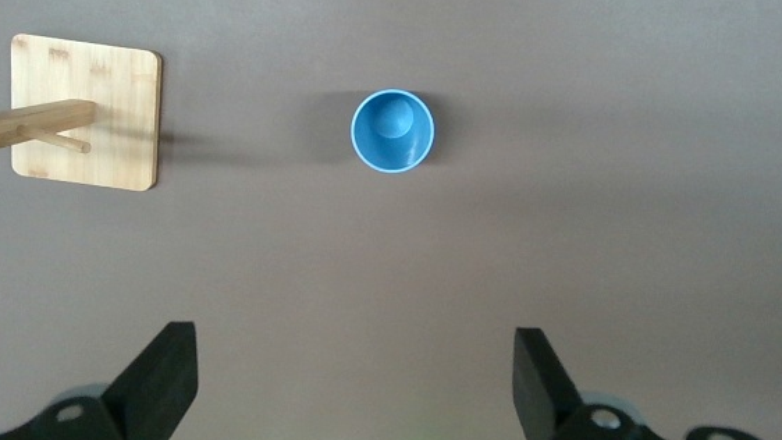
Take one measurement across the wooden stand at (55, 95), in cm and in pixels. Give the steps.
Real size ≈ 16.0 cm
Opposite edges: (44, 177), (63, 39)
Apparent size = √((63 - 44)² + (177 - 39)²) = 139 px
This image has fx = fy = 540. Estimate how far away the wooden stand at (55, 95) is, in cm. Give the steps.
Depth = focal length × real size / apparent size = 540 × 16.0 / 139 = 62.2 cm
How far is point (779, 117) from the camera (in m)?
0.619
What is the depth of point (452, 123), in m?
0.617
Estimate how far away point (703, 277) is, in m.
0.656
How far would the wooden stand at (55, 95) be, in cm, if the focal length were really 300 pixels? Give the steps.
Depth = focal length × real size / apparent size = 300 × 16.0 / 139 = 34.5 cm
